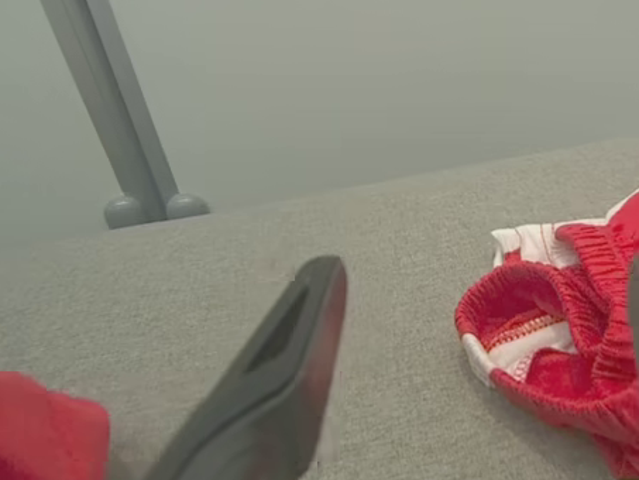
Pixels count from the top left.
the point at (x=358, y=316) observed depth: 12.2 inches
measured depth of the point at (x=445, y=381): 10.4 inches
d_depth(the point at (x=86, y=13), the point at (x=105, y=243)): 9.6 inches
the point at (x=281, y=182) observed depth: 29.6 inches
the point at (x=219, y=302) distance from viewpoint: 13.5 inches
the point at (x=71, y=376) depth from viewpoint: 12.5 inches
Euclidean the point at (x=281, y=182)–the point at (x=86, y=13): 9.2 inches
